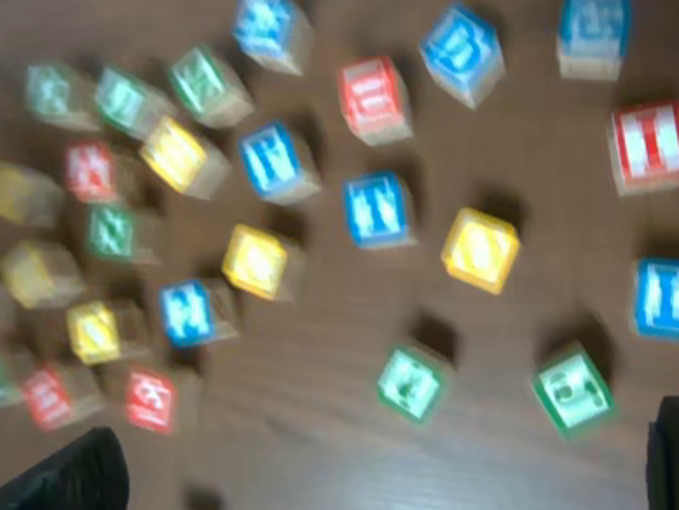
What's the camera depth reading for pixel (41, 292)? A rough figure will do. Answer in a sentence.
=> It's about 15 inches away.
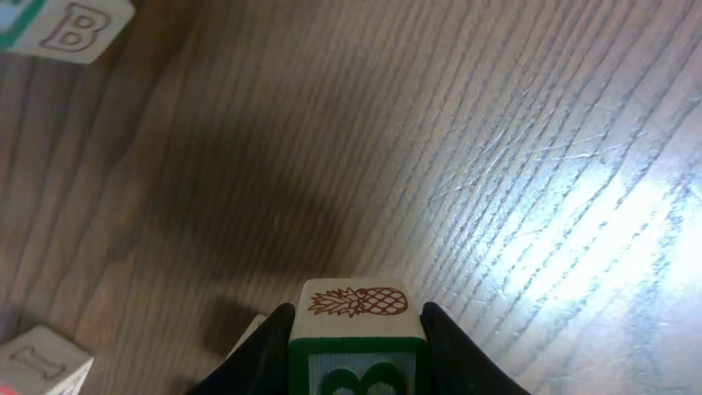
What's the camera depth reading for pixel (633, 325)? A rough figure will do. Answer in a sentence.
=> It's about 5 inches away.
